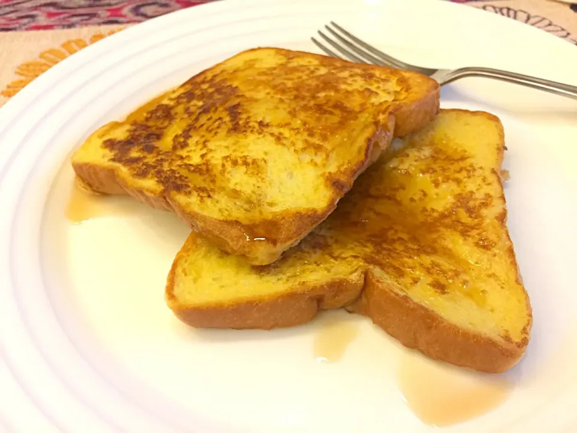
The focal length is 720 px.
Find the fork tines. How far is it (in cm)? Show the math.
Location: (354, 49)
Endpoints: (311, 38), (412, 68)
Size in the image = sqrt((412 - 311)^2 + (68 - 38)^2) = 105 px
True size ≈ 4.7 cm
Depth = focal length * true size / size in the image = 720 * 4.7 / 105 = 32.2 cm
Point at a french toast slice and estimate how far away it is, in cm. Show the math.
Location: (391, 254)
Endpoints: (169, 302), (505, 230)
Size in the image = sqrt((505 - 169)^2 + (302 - 230)^2) = 344 px
True size ≈ 11.3 cm
Depth = focal length * true size / size in the image = 720 * 11.3 / 344 = 23.7 cm
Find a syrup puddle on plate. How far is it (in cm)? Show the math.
Location: (448, 391)
Endpoints: (399, 382), (506, 399)
Size in the image = sqrt((506 - 399)^2 + (399 - 382)^2) = 108 px
True size ≈ 3.2 cm
Depth = focal length * true size / size in the image = 720 * 3.2 / 108 = 21.3 cm
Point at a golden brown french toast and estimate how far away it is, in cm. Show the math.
Location: (258, 144)
Endpoints: (87, 183), (436, 102)
Size in the image = sqrt((436 - 87)^2 + (183 - 102)^2) = 358 px
True size ≈ 12.8 cm
Depth = focal length * true size / size in the image = 720 * 12.8 / 358 = 25.7 cm
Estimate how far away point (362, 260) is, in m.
0.234
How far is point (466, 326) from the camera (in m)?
0.217
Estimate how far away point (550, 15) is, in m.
0.367
